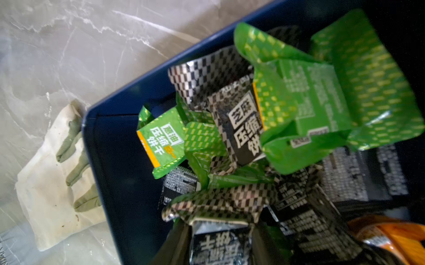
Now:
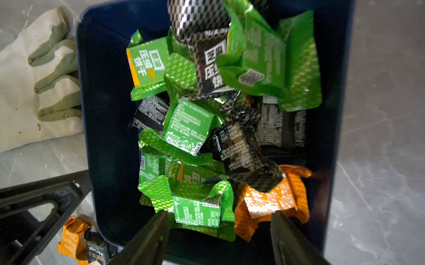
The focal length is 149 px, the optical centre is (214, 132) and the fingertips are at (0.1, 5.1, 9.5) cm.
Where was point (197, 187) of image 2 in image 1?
out of view
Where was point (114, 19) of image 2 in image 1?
[118, 105]
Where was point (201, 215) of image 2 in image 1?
out of view
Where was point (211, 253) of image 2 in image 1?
out of view
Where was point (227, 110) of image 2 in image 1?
[275, 173]
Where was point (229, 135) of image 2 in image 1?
[286, 202]
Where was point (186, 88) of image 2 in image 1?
[213, 156]
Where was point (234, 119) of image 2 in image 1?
[286, 179]
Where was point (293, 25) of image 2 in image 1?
[333, 36]
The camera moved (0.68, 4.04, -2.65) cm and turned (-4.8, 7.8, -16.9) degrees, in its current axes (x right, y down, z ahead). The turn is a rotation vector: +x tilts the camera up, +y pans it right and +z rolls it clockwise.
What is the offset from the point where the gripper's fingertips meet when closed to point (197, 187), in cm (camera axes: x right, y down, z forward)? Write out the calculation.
Match in image 1: out of view, so can't triangulate
Depth ≈ 13.6 cm
Right of the camera ≈ -1.5 cm
Down from the camera ≈ 4.6 cm
Offset = (right, down, depth) - fingertips = (-1.5, 4.6, 13.6) - (0.1, 5.1, 9.5) = (-1.6, -0.5, 4.1) cm
If I closed now, would that point be between the fingertips? no
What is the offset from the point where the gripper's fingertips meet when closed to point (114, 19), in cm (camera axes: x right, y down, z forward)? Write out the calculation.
Match in image 1: (118, 105)
Lens distortion: small, but non-square pixels can throw off triangulation
Depth ≈ 12.1 cm
Right of the camera ≈ -8.1 cm
Down from the camera ≈ -8.6 cm
Offset = (right, down, depth) - fingertips = (-8.1, -8.6, 12.1) - (0.1, 5.1, 9.5) = (-8.2, -13.7, 2.6) cm
If I closed now, would that point be between the fingertips? no
